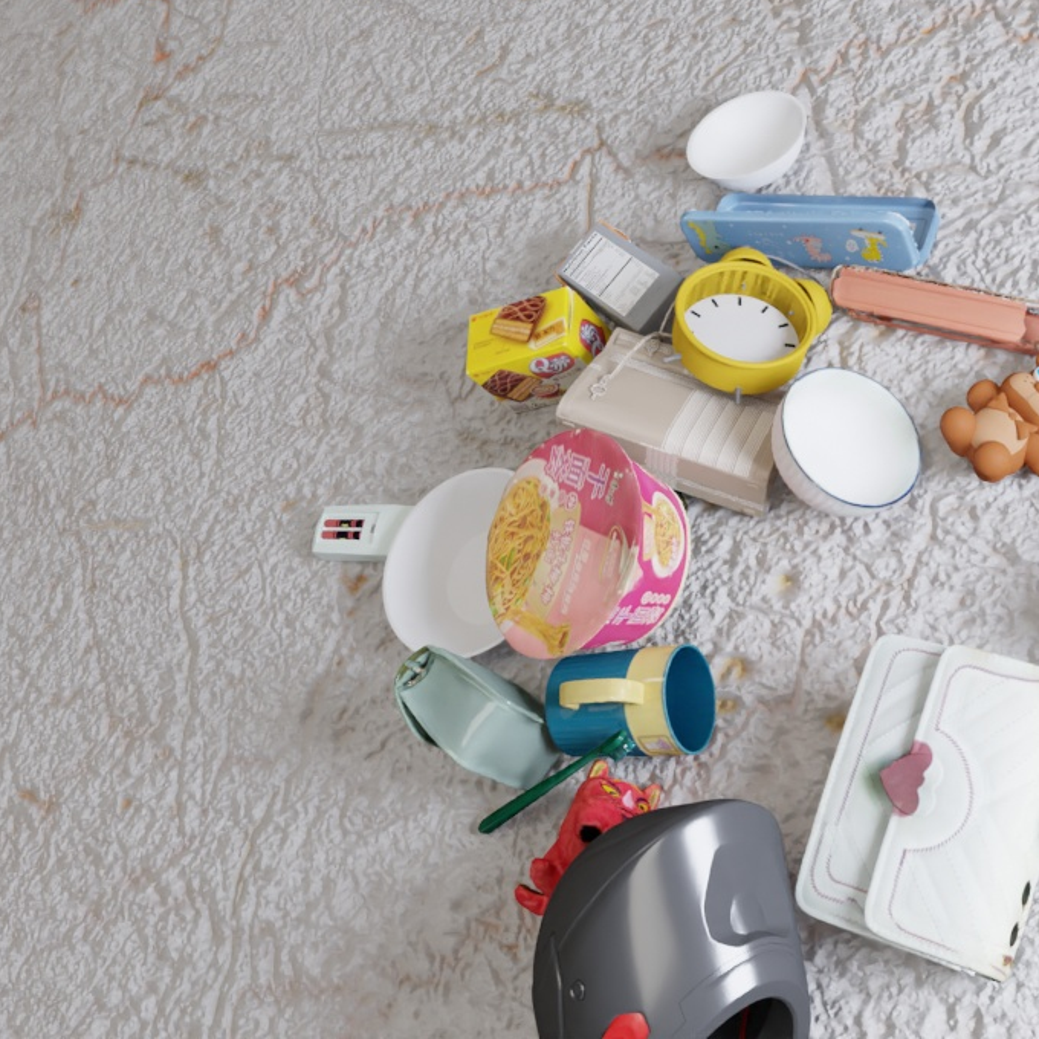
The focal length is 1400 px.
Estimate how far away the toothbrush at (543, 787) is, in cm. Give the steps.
Edges: (479, 832), (631, 737)
Physical size parallel to the image plane ≈ 13.5 cm
Size in pixels = √((631 - 479)² + (832 - 737)²) = 179 px
Distance = focal length × physical size / size in pixels = 1400 × 13.5 / 179 = 105.6 cm
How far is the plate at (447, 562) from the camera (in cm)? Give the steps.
Edges: (472, 469), (461, 656)
Physical size parallel to the image plane ≈ 16.1 cm
Size in pixels = √((472 - 461)² + (656 - 469)²) = 187 px
Distance = focal length × physical size / size in pixels = 1400 × 16.1 / 187 = 120.5 cm
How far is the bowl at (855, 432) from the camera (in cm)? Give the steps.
Edges: (772, 441), (919, 441)
Physical size parallel to the image plane ≈ 11.1 cm
Size in pixels = 919 - 772 = 147 px
Distance = focal length × physical size / size in pixels = 1400 × 11.1 / 147 = 105.7 cm
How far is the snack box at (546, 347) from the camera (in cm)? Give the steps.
Edges: (468, 335), (609, 335)
Physical size parallel to the image plane ≈ 12.6 cm
Size in pixels = 609 - 468 = 141 px
Distance = focal length × physical size / size in pixels = 1400 × 12.6 / 141 = 125.1 cm
